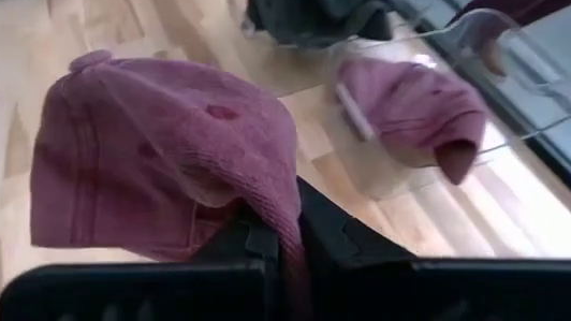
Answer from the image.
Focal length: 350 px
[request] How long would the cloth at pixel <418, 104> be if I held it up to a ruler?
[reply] I'd say 6.2 inches.
